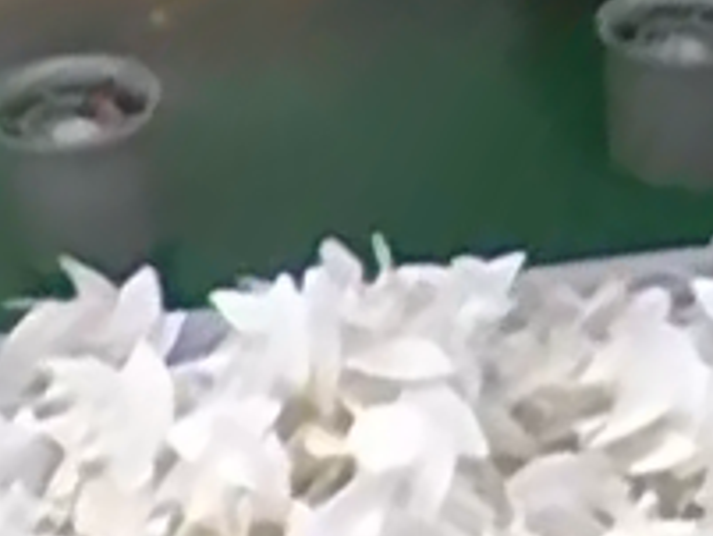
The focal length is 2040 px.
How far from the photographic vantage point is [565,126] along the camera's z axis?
0.996 meters

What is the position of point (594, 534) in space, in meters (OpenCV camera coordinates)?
(0.057, 0.064, 0.483)

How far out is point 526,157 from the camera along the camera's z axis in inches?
39.27

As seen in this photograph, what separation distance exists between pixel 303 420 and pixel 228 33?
0.444m

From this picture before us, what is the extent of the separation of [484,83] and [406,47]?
0.173ft

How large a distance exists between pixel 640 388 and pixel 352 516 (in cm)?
7.6

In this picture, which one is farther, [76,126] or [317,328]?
[76,126]

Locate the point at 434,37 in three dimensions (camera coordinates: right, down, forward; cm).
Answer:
(3.6, -10.6, 94.7)

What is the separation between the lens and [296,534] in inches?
18.65

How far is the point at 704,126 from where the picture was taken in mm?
680

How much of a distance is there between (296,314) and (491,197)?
1.735ft

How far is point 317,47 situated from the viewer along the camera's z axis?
0.929 m

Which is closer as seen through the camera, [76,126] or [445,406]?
[445,406]

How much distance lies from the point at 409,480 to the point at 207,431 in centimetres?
5.2

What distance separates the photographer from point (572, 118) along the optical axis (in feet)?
3.258

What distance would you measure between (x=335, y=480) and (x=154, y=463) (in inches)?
1.66

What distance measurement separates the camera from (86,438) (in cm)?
50.2

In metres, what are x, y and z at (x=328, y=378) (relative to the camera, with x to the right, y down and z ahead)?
(-0.007, 0.026, 0.488)

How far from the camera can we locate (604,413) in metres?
0.488

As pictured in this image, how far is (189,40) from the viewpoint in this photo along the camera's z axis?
93.4 centimetres
